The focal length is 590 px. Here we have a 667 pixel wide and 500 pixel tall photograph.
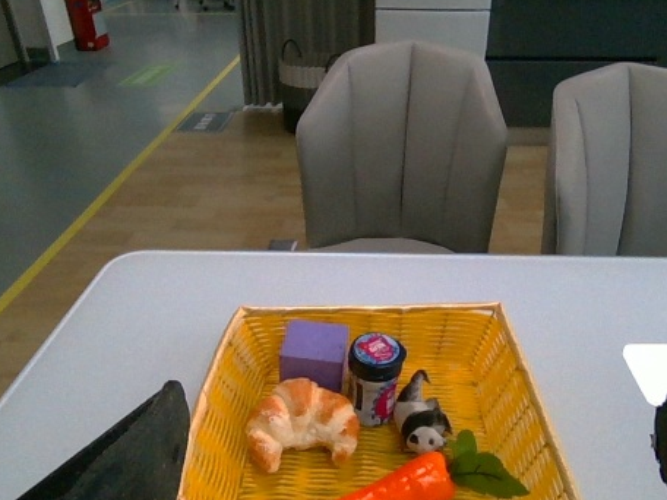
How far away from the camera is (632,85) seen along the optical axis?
1.058m

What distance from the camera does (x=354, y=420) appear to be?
0.497 meters

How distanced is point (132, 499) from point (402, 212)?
1.239m

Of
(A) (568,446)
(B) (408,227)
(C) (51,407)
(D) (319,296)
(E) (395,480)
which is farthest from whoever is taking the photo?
(B) (408,227)

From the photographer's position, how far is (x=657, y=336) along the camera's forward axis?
661 millimetres

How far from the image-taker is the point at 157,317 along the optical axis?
727 mm

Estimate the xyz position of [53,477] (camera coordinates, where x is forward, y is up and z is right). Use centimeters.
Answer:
(7.6, -3.0, -3.6)

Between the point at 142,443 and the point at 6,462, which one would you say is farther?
the point at 6,462

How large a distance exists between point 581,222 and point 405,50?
48.0 cm

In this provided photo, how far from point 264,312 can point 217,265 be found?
256 millimetres

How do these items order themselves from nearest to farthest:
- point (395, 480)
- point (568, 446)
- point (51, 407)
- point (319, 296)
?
point (395, 480) → point (568, 446) → point (51, 407) → point (319, 296)

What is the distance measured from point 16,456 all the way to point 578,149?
94.5cm

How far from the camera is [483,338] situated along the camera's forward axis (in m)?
0.590

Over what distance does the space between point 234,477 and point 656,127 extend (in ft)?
3.174

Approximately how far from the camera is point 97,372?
2.093 ft

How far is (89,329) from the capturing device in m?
0.711

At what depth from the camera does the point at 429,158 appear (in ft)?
3.972

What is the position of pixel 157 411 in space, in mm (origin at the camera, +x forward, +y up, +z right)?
(89, -25, -27)

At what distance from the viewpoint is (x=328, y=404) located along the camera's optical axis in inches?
19.66

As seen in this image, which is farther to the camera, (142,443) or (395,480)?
(395,480)

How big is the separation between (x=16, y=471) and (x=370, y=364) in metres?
0.330

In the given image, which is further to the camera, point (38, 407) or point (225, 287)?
point (225, 287)

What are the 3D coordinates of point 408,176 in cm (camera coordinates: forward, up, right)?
(125.0, 15.7, 16.2)
